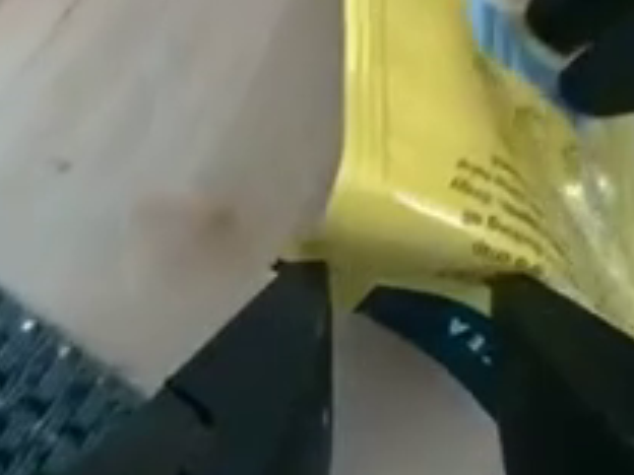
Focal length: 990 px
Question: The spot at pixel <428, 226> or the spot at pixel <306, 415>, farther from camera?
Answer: the spot at pixel <428, 226>

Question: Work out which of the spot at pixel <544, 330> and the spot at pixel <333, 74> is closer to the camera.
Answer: the spot at pixel <544, 330>

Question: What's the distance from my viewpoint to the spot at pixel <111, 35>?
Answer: 110 millimeters

